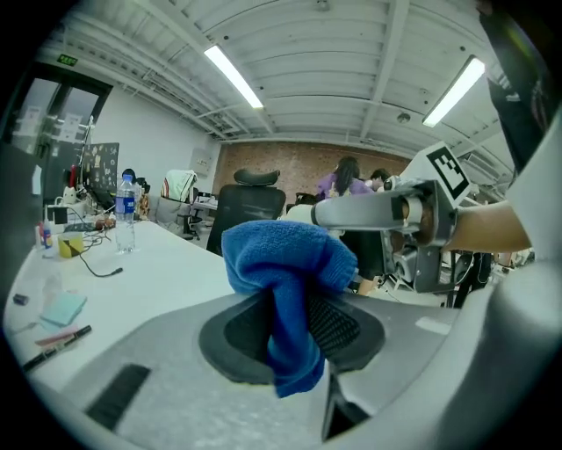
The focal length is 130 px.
the bunched blue cloth at 289,264 observed depth: 0.08 meters
point 170,179 z distance from camera: 1.28 meters
Distance (point 170,179, point 302,286): 1.92 meters
Euclidean distance the bunched blue cloth at 289,264 to point 350,152: 3.13 meters
point 307,134-to-point 217,175 depth gap: 0.75 meters
